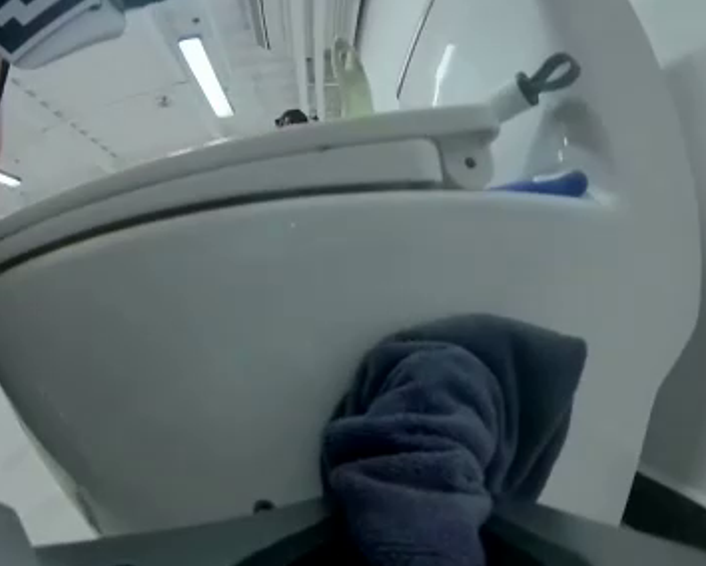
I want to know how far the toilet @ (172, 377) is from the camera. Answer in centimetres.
Approximately 11.0 cm
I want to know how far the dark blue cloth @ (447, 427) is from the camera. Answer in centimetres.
Approximately 8.1 cm
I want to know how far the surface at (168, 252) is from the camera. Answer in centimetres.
Approximately 10.8 cm
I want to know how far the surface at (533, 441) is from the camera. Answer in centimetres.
Approximately 8.9 cm
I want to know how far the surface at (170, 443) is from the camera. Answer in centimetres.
Approximately 11.1 cm
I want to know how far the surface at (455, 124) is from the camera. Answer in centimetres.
Approximately 12.3 cm
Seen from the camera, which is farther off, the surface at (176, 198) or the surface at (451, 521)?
The surface at (176, 198)
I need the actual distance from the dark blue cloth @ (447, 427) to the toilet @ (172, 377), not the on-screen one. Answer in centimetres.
Approximately 10.4 cm
